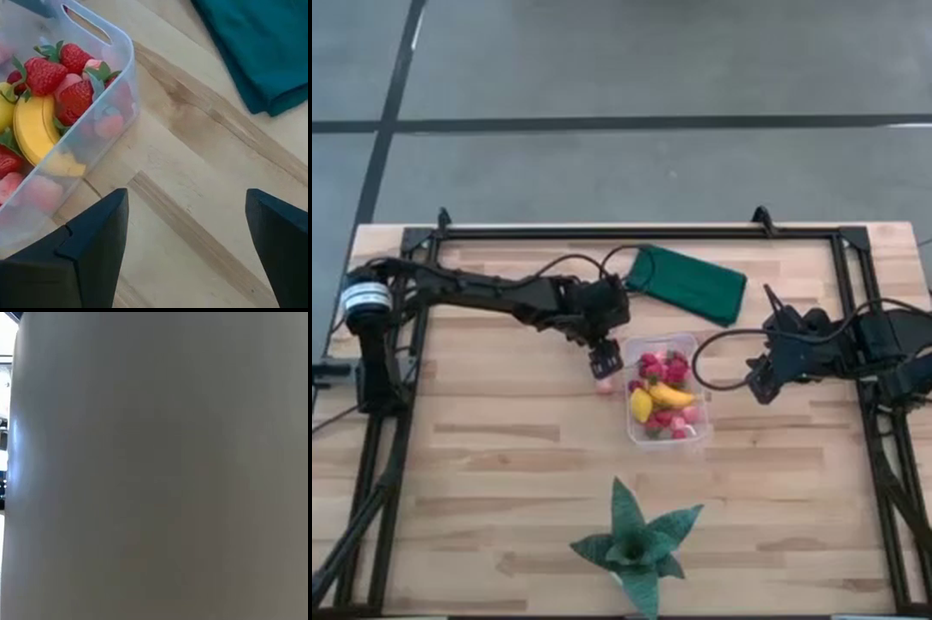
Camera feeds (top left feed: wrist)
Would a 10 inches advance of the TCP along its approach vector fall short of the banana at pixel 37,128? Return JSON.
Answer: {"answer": false}
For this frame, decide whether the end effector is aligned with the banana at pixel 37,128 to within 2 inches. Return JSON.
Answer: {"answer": false}
